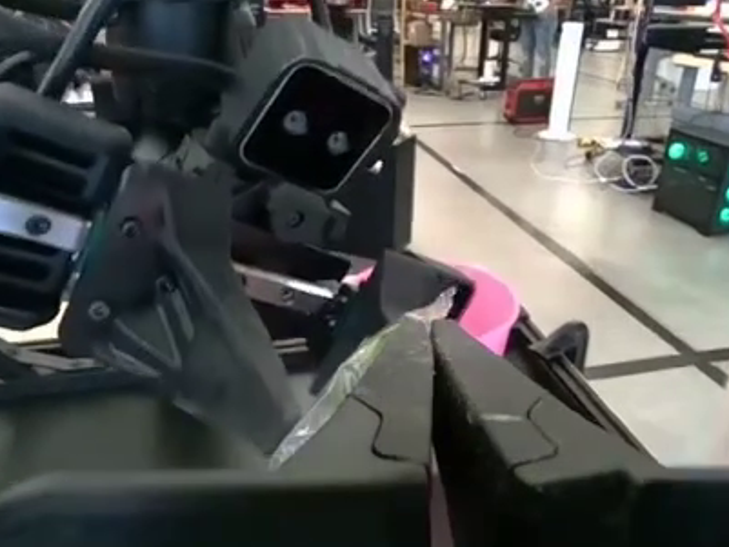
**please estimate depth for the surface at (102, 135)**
0.15 m

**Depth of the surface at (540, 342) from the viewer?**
0.60 m

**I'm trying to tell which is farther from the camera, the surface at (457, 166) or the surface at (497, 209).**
the surface at (457, 166)

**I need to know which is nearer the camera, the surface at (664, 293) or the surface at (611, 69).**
the surface at (664, 293)

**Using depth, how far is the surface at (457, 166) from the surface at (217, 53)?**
4.01 m

